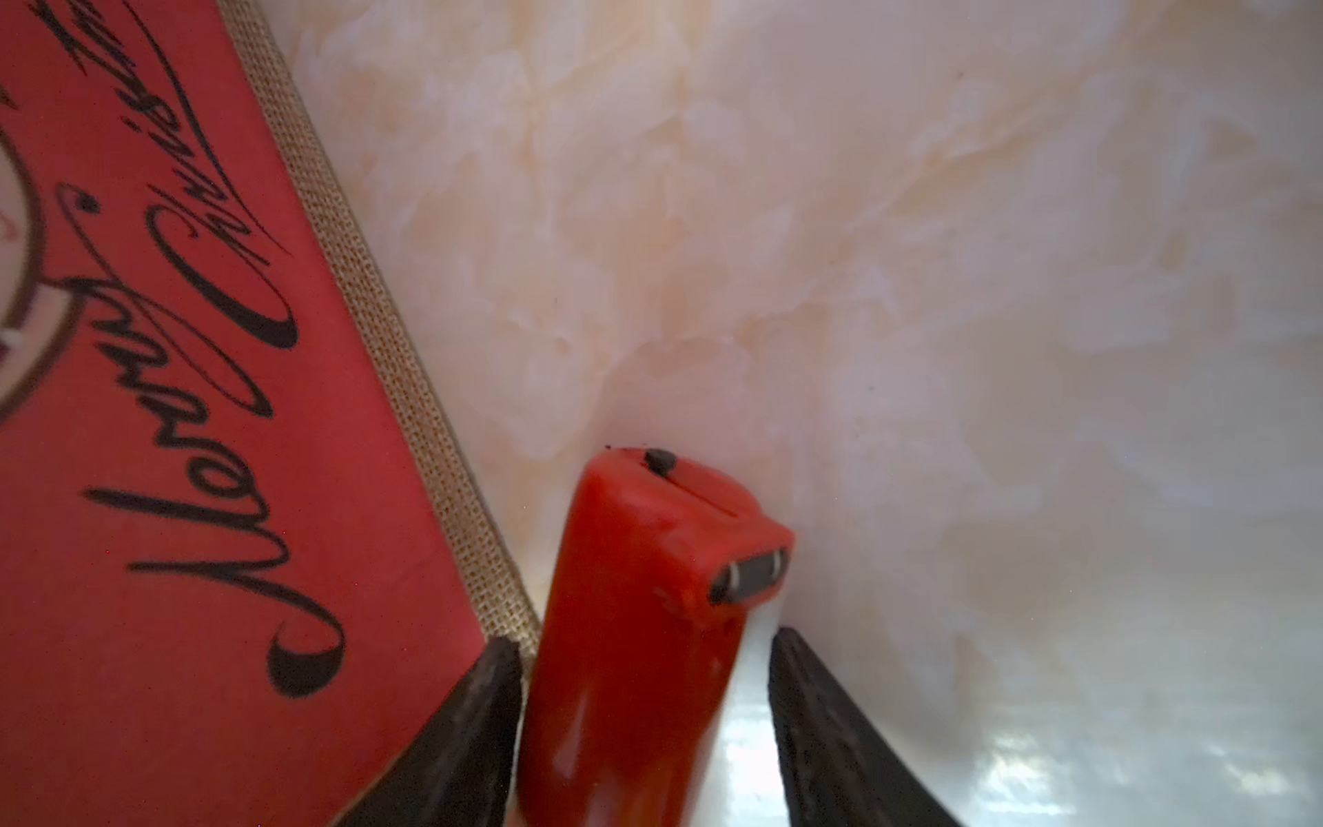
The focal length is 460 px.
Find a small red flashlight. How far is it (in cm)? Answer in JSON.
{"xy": [643, 609], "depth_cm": 7.3}
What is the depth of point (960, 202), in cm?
8.0
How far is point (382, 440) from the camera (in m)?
0.126
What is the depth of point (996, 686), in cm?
8.3
